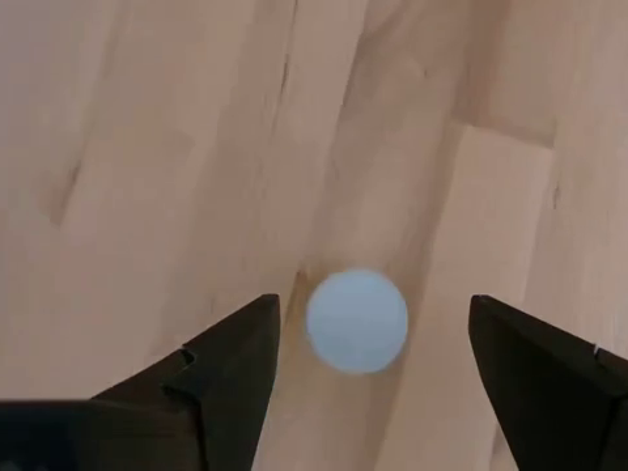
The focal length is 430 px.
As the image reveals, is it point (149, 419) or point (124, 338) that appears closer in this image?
point (149, 419)

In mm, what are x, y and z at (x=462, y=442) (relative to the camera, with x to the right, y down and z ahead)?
(59, 83, 164)

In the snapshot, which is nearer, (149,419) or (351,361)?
(149,419)

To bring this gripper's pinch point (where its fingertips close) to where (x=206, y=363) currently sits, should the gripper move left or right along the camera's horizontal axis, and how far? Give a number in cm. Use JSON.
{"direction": "left", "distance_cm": 3.5}

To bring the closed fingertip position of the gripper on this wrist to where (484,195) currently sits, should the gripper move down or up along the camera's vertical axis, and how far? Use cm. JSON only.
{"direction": "up", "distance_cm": 3.6}

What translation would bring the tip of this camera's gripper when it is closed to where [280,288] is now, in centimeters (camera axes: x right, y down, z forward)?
(-3.1, 0.2, 6.1)

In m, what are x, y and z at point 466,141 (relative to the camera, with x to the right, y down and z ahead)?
(0.064, -0.039, 0.175)

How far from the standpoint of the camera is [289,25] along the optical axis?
0.591 feet

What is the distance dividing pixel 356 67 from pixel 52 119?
123mm

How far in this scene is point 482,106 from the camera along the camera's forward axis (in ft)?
0.581

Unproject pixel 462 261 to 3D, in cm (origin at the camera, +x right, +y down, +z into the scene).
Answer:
(6.1, 1.1, 17.1)

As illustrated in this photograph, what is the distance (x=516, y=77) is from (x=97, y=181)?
179 millimetres

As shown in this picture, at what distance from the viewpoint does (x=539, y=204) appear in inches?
6.81

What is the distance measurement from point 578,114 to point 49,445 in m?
0.209

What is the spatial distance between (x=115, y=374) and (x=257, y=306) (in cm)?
10.0

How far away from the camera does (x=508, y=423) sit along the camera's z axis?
0.085 m

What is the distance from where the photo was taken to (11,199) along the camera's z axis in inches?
6.68

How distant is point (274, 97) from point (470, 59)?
0.086m

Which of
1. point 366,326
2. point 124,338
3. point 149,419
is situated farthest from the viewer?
point 124,338

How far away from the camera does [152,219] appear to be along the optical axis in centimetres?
17.0

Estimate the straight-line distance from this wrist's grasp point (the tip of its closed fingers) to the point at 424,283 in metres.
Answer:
0.067

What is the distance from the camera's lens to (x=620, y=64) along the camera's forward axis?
0.589 ft

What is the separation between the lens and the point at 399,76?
17.8cm

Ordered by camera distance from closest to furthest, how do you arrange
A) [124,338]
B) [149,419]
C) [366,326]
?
[149,419] < [366,326] < [124,338]

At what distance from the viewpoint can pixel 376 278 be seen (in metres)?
0.106

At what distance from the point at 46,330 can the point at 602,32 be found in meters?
0.264

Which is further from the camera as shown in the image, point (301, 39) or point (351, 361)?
point (301, 39)
